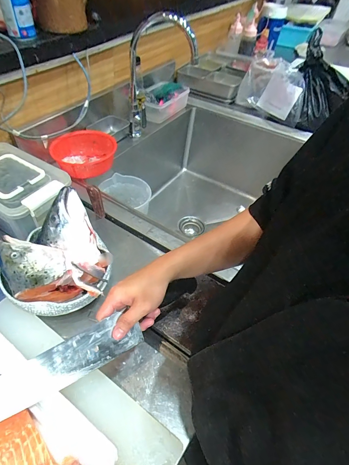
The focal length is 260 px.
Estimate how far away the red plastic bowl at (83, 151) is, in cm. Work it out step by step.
Edge pixels: (48, 149), (116, 149)
Actual size ≈ 20.8 cm
Apparent size = 116 - 48 = 68 px
Distance from the camera = focal length * actual size / apparent size = 260 * 20.8 / 68 = 79.5 cm
